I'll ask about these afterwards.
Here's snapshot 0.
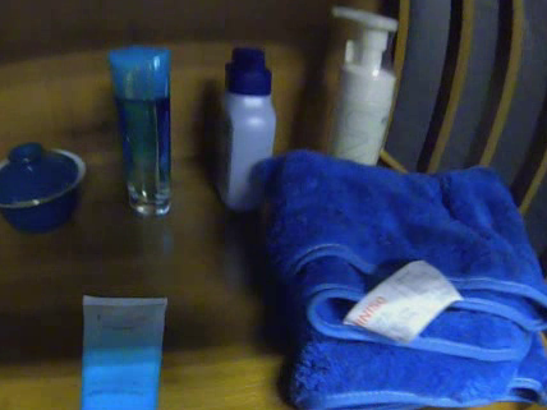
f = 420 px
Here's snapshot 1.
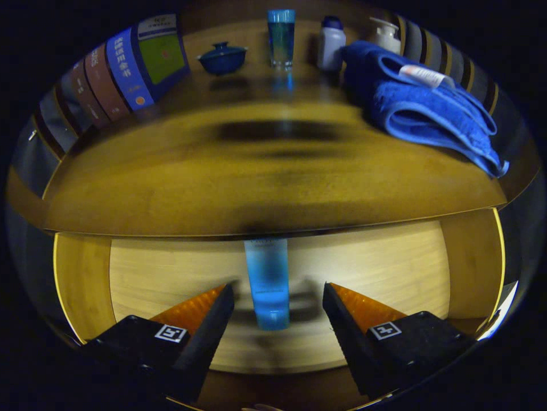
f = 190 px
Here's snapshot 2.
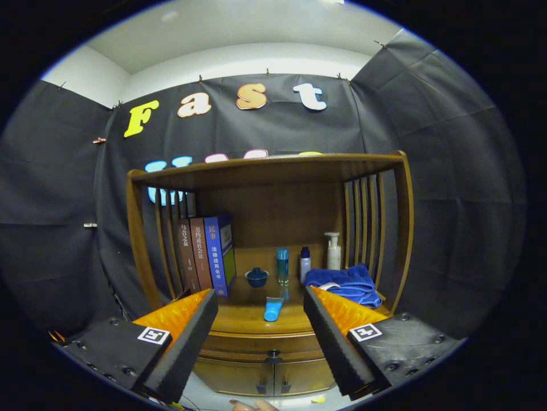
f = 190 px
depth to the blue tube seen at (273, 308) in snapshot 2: 15 inches
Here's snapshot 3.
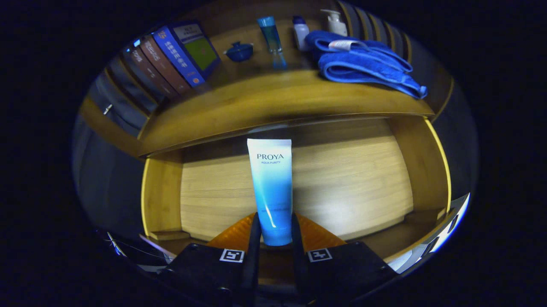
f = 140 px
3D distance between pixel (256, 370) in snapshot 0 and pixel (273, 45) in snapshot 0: 12 inches
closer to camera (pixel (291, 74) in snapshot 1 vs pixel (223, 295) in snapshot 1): pixel (223, 295) in snapshot 1
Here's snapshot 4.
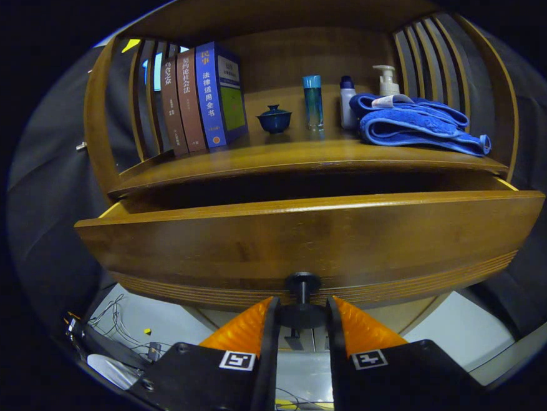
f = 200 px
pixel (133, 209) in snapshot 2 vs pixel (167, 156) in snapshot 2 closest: pixel (133, 209) in snapshot 2
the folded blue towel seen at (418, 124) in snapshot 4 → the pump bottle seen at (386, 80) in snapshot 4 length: 10 inches
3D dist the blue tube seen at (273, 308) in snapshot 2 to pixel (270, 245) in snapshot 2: 12 inches
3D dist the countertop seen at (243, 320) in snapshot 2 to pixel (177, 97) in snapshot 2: 54 inches
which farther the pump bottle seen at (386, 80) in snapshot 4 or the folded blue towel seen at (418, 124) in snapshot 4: the pump bottle
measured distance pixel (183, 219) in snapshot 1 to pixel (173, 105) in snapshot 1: 6 inches
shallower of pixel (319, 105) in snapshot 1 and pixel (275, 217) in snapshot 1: pixel (275, 217) in snapshot 1
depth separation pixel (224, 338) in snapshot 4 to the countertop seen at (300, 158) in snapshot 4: 4 inches
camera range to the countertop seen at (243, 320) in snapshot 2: 14 inches
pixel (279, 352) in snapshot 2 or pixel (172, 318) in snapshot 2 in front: pixel (172, 318) in snapshot 2
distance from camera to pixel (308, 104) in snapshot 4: 14 inches
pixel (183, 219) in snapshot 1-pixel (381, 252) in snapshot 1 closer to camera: pixel (183, 219) in snapshot 1
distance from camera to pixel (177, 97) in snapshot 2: 36 inches
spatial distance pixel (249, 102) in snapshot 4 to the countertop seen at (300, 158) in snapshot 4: 15 inches
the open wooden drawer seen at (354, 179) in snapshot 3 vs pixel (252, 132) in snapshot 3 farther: the open wooden drawer seen at (354, 179) in snapshot 3
